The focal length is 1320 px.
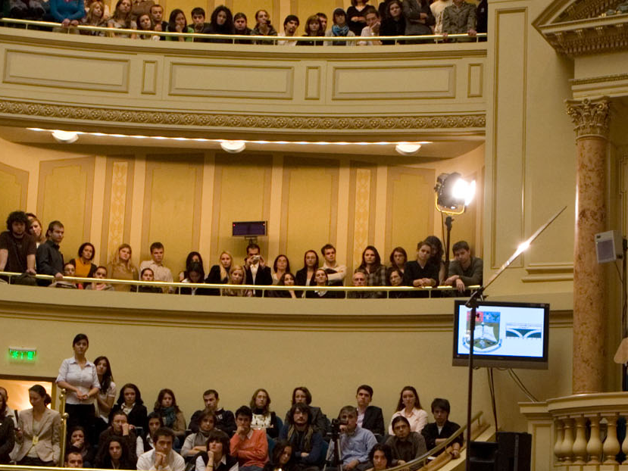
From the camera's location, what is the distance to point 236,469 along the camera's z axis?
10.9 metres

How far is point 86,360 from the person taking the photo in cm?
1206

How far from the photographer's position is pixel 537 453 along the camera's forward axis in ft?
35.4

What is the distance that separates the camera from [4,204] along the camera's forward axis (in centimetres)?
1467

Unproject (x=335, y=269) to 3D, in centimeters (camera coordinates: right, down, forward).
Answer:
(22, 36, 1357)

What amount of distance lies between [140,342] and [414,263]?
2.88 m

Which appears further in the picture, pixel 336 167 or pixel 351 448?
pixel 336 167

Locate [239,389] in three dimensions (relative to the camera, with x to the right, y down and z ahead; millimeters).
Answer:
(-723, 1500, 12815)

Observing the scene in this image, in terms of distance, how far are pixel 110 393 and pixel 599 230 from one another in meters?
4.48

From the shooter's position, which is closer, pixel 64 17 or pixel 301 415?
pixel 301 415

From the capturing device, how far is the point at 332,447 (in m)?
11.3

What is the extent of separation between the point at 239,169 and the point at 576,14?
477 cm

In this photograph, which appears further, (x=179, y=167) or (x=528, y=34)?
(x=179, y=167)

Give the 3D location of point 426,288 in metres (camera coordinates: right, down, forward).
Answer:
(1.08, 0.52, 12.72)

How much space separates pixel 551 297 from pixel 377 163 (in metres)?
3.65

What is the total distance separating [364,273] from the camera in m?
13.2

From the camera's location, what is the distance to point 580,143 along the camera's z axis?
11.9 m

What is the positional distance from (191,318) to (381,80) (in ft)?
10.1

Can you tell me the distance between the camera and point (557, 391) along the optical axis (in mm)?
11653

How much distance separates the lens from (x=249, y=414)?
11.4 metres

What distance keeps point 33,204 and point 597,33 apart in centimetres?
662
